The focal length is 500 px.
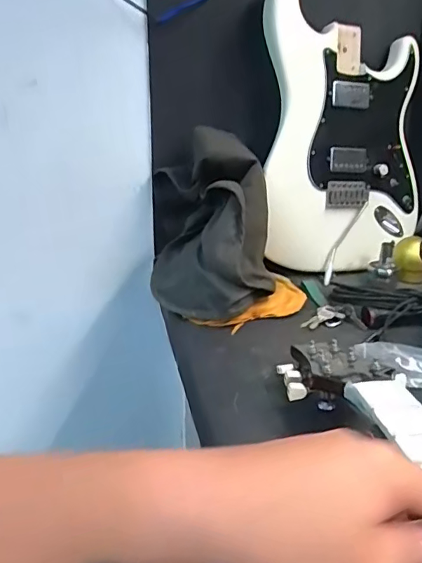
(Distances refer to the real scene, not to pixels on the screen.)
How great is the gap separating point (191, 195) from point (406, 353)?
40.4 centimetres

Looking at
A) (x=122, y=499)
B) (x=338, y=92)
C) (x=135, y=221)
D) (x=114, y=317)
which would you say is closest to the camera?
(x=122, y=499)

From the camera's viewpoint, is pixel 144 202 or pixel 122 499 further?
pixel 144 202

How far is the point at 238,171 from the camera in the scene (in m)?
0.719

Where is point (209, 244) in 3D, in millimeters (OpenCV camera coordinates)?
(-2, -51, 692)

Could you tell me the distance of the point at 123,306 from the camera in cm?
95.8

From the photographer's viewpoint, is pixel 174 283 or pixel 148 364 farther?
pixel 148 364

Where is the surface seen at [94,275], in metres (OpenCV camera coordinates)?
(-0.220, -0.010, 0.954)

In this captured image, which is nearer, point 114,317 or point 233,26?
point 233,26

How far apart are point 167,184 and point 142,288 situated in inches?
7.92

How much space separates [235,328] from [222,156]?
0.243 metres

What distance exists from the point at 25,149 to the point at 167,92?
28.8 cm

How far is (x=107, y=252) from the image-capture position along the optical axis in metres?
0.899

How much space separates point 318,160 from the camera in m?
0.789

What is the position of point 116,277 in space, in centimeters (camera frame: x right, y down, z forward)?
(-17.3, -0.6, 92.2)

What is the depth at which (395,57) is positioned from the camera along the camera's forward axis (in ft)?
2.697

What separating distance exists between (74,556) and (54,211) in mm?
867

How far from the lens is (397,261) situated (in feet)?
2.718

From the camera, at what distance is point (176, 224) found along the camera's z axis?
0.820 meters

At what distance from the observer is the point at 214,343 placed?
65.2 centimetres

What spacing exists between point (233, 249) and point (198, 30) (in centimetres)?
37.4

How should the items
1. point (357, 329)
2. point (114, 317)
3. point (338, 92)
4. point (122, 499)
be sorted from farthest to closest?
point (114, 317) > point (338, 92) > point (357, 329) > point (122, 499)

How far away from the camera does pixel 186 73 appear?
2.753 ft
